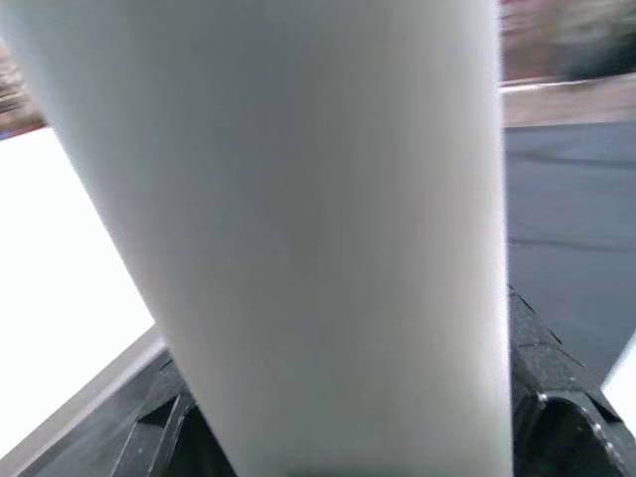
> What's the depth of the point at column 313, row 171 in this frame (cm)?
3.7 centimeters
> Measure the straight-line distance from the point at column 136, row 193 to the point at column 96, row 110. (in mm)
8 millimeters
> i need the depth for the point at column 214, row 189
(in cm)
3.7 centimeters
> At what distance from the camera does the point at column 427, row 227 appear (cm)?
4.2 centimeters
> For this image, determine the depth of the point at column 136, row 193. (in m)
0.038 meters
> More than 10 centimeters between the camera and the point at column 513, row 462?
No
